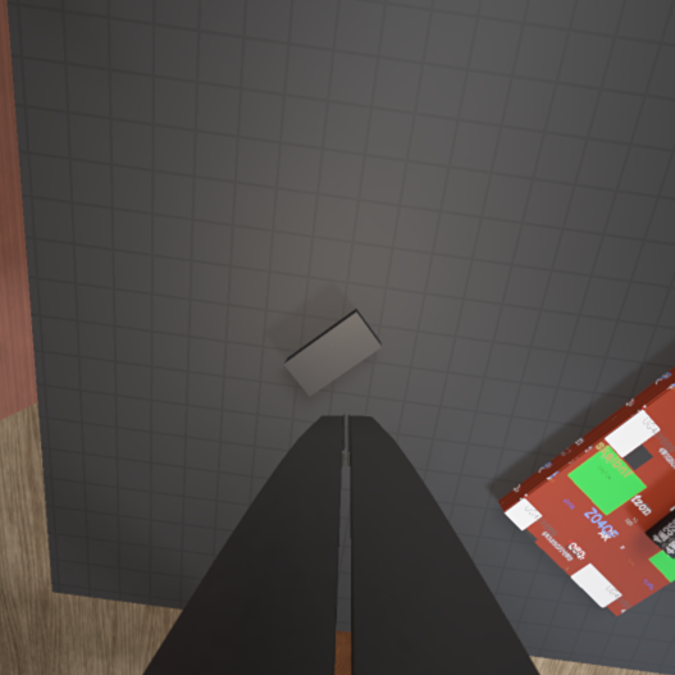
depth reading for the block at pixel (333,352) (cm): 25.3
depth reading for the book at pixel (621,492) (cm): 27.0
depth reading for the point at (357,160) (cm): 23.9
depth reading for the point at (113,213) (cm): 25.4
